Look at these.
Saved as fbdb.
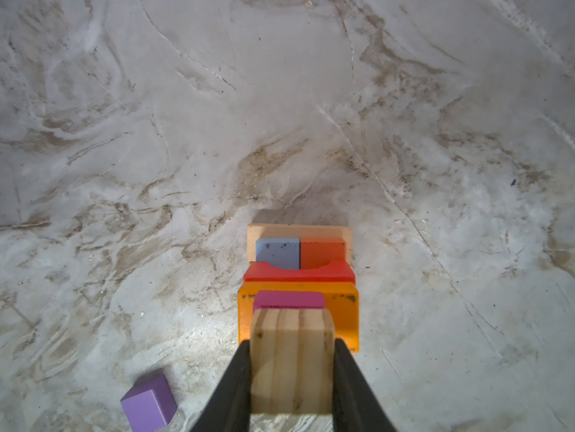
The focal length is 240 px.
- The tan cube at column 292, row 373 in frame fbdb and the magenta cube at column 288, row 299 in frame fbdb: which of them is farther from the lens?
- The magenta cube
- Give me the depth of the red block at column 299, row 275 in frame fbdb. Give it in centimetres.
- 13 cm
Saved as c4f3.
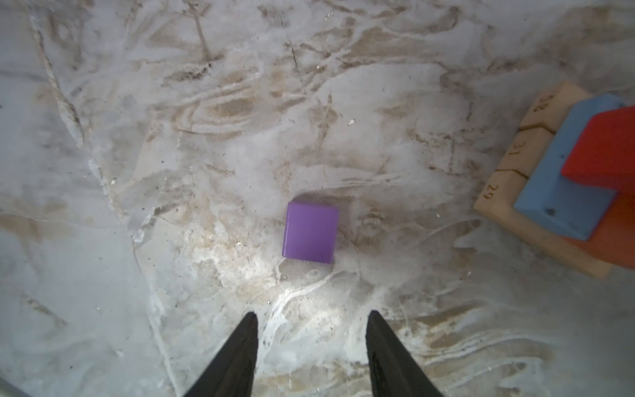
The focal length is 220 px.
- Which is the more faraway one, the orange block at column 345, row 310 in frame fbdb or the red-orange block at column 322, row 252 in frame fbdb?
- The red-orange block
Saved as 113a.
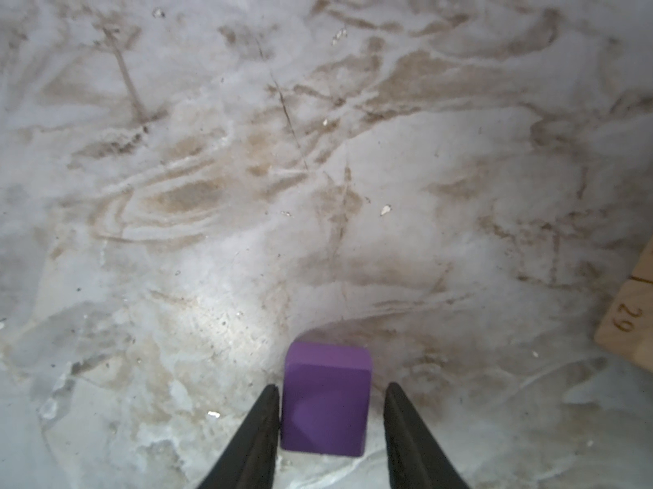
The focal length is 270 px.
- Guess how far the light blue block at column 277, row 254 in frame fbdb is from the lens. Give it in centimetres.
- 16 cm
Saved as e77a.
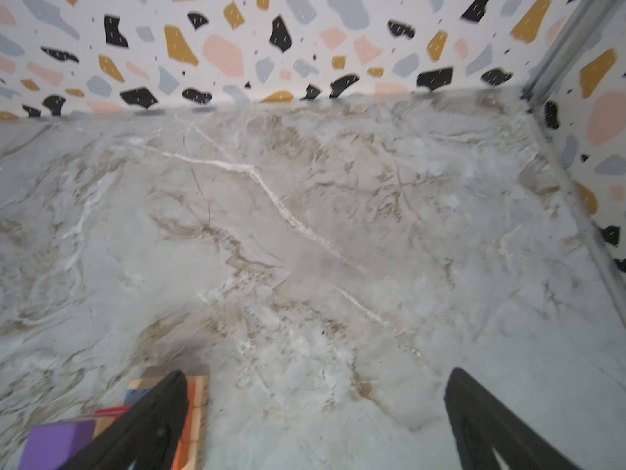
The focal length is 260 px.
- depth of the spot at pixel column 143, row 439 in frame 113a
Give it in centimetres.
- 11 cm
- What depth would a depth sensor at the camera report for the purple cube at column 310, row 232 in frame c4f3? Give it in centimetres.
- 13 cm
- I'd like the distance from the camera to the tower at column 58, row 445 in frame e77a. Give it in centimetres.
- 16 cm
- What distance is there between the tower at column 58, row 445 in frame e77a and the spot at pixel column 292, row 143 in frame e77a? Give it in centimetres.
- 36 cm
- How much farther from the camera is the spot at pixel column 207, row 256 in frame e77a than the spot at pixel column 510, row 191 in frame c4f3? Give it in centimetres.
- 21 cm
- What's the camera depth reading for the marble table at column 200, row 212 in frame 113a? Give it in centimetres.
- 10 cm
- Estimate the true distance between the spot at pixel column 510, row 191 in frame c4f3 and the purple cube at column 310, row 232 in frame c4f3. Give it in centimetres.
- 11 cm
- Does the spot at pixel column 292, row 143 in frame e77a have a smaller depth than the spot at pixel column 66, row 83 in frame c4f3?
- No
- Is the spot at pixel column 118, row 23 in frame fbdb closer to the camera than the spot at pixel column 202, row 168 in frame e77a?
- Yes
